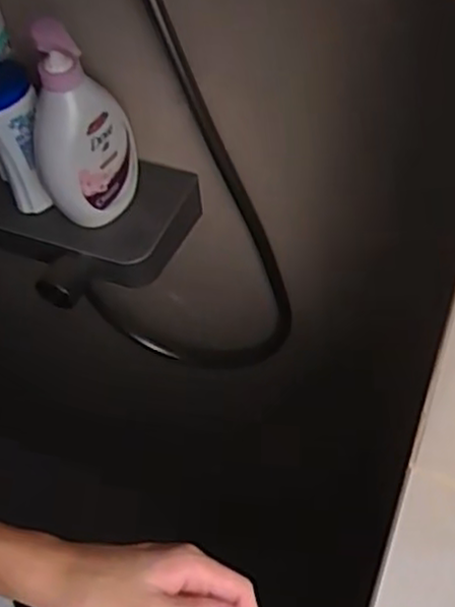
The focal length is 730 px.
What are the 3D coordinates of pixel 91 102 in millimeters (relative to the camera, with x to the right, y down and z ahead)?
(-122, -182, 657)

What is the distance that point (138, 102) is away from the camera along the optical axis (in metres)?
0.716

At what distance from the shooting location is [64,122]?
64.7 centimetres

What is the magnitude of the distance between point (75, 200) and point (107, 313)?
34.2 centimetres

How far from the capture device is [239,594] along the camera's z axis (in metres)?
0.502

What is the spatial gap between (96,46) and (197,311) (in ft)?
1.340

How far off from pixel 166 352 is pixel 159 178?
0.316 metres

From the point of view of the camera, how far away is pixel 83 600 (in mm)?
473

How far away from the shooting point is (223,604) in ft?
1.616

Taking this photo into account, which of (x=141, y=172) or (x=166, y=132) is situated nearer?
(x=166, y=132)

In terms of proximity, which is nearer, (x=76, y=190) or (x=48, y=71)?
(x=48, y=71)

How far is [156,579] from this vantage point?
1.591ft

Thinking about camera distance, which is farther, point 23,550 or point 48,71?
point 48,71

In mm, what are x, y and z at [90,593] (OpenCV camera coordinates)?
(-84, 178, 474)

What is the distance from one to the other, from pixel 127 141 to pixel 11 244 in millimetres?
165

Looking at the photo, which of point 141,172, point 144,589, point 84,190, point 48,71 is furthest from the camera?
point 141,172

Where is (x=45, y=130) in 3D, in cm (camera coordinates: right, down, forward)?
(-16.7, -16.0, 67.5)

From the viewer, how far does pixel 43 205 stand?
758 millimetres

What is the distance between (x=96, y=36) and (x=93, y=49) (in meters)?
0.019

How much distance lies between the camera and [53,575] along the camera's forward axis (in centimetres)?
48.1

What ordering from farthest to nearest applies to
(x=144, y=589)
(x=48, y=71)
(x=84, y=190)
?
(x=84, y=190), (x=48, y=71), (x=144, y=589)

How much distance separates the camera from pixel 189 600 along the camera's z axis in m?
0.488

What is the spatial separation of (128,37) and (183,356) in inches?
20.21
